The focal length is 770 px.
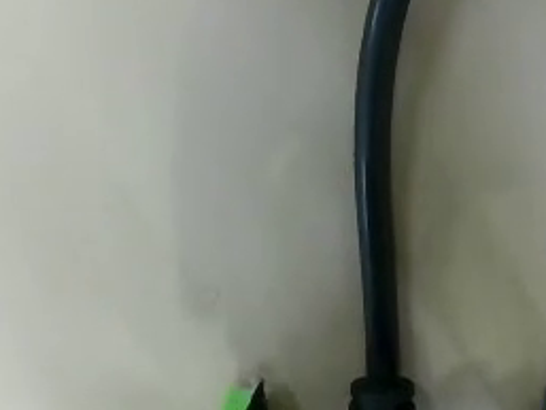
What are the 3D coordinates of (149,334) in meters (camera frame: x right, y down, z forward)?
(-0.026, 0.027, 0.157)

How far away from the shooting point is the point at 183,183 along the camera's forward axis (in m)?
0.147

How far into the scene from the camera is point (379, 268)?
5.53 inches

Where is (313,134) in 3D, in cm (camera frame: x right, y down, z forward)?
(0.7, -1.3, 14.0)

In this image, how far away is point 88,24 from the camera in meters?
0.141

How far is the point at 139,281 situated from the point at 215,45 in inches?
1.95

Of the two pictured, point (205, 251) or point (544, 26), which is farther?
point (205, 251)

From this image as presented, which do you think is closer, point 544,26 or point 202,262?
point 544,26

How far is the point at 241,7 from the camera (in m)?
0.136

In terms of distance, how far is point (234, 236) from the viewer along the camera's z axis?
0.148m

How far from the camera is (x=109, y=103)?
0.145 meters

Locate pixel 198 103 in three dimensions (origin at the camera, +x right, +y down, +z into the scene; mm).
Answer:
(-14, -19, 142)

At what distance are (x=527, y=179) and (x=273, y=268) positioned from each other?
0.051m

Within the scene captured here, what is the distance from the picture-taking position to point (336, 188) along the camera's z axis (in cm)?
14.3

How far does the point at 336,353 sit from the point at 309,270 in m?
0.018

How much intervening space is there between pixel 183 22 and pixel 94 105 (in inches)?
0.94

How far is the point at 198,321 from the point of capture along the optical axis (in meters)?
0.154

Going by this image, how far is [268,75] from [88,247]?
51mm

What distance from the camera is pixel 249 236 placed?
14.8 cm

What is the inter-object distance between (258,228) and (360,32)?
4.1cm
